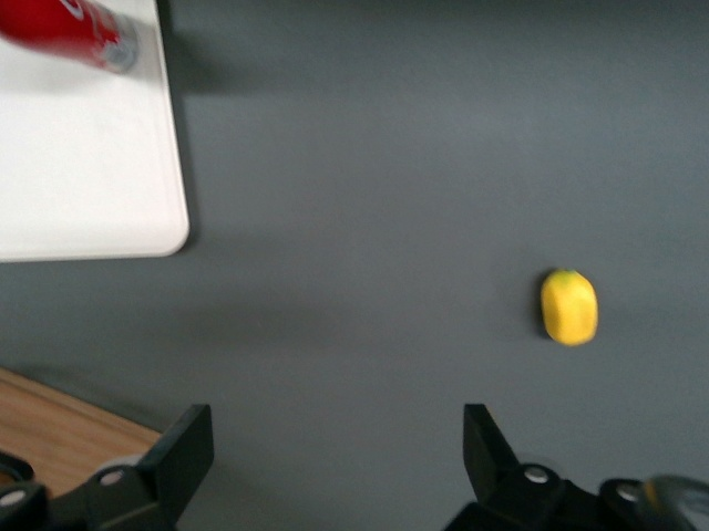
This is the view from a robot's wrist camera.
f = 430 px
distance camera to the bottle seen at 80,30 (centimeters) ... 30.4
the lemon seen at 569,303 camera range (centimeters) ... 42.0
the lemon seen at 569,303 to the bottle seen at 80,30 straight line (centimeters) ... 47.2
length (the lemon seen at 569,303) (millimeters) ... 79
